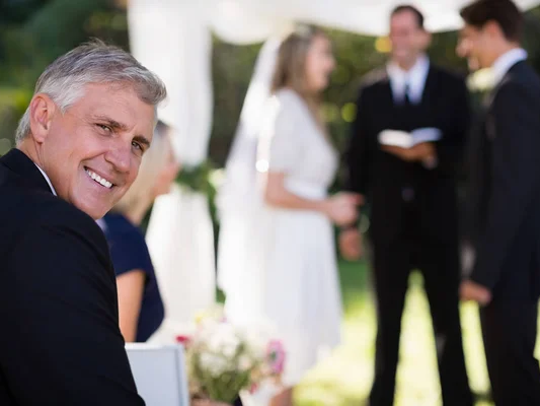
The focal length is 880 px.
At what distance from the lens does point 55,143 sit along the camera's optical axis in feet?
5.64

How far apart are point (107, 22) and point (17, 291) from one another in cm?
1468

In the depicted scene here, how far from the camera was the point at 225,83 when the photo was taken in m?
14.7

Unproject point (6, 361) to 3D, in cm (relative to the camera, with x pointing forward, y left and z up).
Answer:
(139, 41, -25)

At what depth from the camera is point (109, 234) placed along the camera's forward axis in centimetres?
291

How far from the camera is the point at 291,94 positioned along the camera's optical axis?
476 cm

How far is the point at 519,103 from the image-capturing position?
12.5 feet

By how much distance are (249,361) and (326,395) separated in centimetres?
284

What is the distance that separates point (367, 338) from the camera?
24.3 ft

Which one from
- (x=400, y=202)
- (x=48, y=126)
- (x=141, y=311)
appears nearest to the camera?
(x=48, y=126)

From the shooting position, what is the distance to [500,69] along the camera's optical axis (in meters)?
4.00

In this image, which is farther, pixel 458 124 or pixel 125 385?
pixel 458 124

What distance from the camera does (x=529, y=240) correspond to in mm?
3822

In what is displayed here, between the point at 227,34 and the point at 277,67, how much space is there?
1.10 m

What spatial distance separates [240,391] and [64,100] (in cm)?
143

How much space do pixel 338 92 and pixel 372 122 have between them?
34.5ft

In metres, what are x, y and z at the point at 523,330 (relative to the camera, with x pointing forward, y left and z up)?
(3.79, -1.09, -0.55)

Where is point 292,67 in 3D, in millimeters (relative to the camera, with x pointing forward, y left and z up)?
(4804, -121, 736)

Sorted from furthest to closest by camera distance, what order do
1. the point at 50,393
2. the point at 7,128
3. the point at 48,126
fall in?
the point at 7,128 → the point at 48,126 → the point at 50,393

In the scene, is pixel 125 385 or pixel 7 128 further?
pixel 7 128

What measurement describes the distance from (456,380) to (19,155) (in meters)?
3.52

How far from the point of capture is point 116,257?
9.25 ft

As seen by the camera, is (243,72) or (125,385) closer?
(125,385)
